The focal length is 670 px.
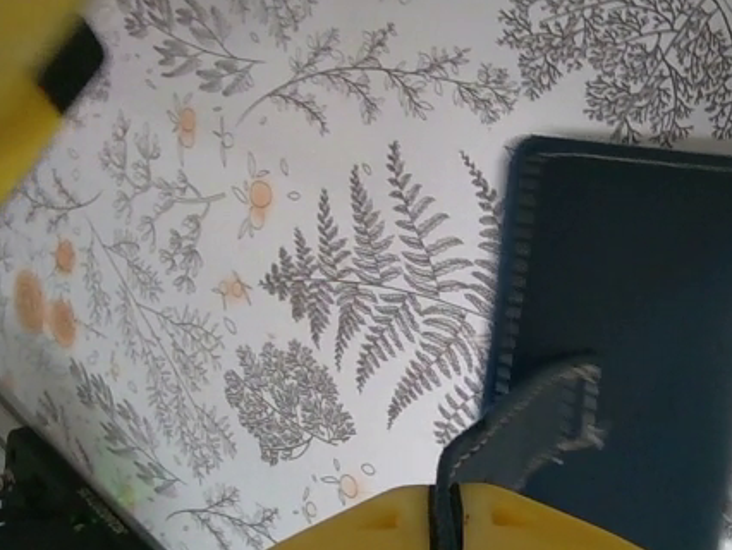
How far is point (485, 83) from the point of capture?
208 millimetres

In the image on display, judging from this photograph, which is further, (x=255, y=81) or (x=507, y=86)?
(x=255, y=81)

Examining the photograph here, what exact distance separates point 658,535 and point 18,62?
6.78 inches

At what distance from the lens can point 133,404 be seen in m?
0.360

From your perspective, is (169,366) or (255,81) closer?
(255,81)

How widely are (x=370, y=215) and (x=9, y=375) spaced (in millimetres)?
323

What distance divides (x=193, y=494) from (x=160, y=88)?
0.192m

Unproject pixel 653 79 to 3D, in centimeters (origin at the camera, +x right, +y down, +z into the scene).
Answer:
(7.8, -5.3, 17.4)

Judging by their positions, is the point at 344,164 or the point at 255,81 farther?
the point at 255,81

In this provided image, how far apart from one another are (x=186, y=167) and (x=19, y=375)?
22.1 cm

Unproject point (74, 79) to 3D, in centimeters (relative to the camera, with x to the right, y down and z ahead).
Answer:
(-7.7, -5.2, 18.6)

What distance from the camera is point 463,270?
220 mm

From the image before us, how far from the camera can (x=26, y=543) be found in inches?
14.06

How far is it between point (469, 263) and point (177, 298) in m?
0.163

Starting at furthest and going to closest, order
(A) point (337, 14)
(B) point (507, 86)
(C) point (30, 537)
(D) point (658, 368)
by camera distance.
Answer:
1. (C) point (30, 537)
2. (A) point (337, 14)
3. (B) point (507, 86)
4. (D) point (658, 368)

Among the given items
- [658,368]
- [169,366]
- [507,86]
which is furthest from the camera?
[169,366]

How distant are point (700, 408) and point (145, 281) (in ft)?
0.865

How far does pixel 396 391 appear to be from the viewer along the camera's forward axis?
244mm

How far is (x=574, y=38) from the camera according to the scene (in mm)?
187

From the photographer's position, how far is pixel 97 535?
376mm

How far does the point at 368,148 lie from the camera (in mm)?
241

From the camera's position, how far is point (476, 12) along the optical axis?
0.207 metres

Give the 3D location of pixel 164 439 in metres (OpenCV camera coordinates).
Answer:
(-0.099, 0.081, 0.344)
